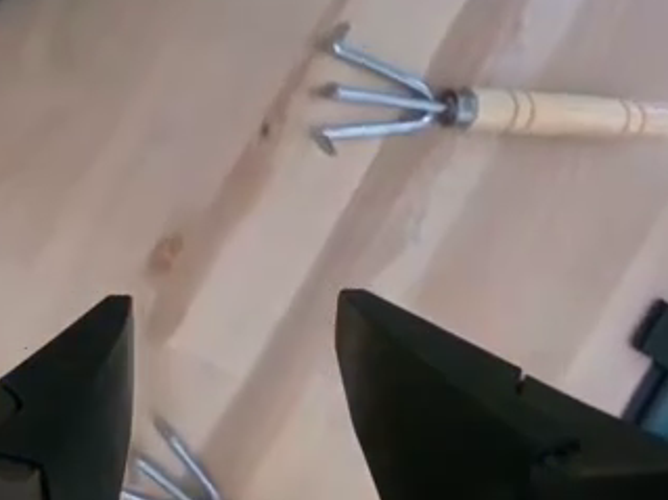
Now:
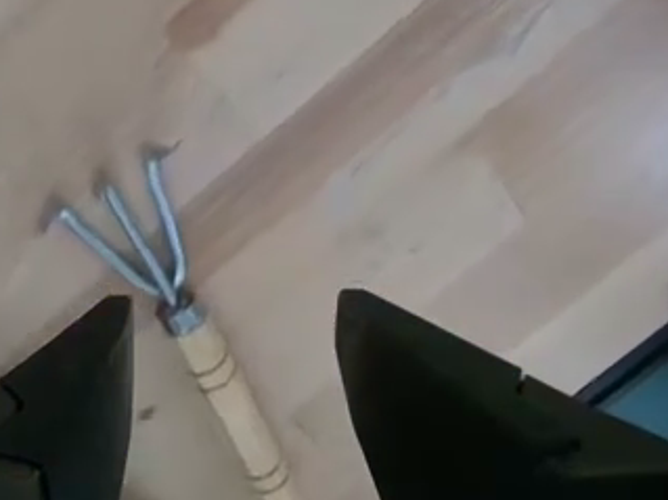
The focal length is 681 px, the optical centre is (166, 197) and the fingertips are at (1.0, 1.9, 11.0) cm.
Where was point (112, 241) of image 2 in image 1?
[155, 497]
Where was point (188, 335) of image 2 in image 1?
out of view
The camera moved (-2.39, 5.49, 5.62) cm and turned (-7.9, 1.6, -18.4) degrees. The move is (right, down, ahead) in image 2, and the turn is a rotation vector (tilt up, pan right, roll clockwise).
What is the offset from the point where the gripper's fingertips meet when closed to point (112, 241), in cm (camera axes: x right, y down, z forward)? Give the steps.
Same point in image 1: (155, 497)
Lens distortion: small
Corrected for the turn = (155, 497) rotated by (7.9, -1.6, 18.4) degrees = (62, 372)
Parallax in y = 372 - 241 = 131 px
Pixels from centre = 372 - 197 = 175 px
Depth = (focal length * move down - pixels from centre * move ahead) / parallax = (681 * 5.49 - 175 * 5.62) / 131 = (3738.69 - 983.5) / 131 = 2755.19 / 131 = 21.0 cm
Right of the camera = (x - centre x) * depth / focal length = (112 - 166) * 21.0 / 681 = -1.7 cm
Down from the camera = (y - centre y) * depth / focal length = (241 - 197) * 21.0 / 681 = 1.4 cm
From the fingertips = (right, down, depth) - fingertips = (-1.7, 1.4, 21.0) - (1.0, 1.9, 11.0) = (-2.7, -0.5, 10.0) cm
Would closing now pinch that exact spot? no
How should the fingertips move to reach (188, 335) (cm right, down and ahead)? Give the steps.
Same point in image 1: out of view, so can't triangulate
Estimated depth ≈ 21.7 cm
Right of the camera = (x - centre x) * depth / focal length = (188 - 166) * 21.7 / 681 = 0.7 cm
Down from the camera = (y - centre y) * depth / focal length = (335 - 197) * 21.7 / 681 = 4.4 cm
From the fingertips = (right, down, depth) - fingertips = (0.7, 4.4, 21.7) - (1.0, 1.9, 11.0) = (-0.3, 2.5, 10.7) cm
Would closing now pinch that exact spot? no
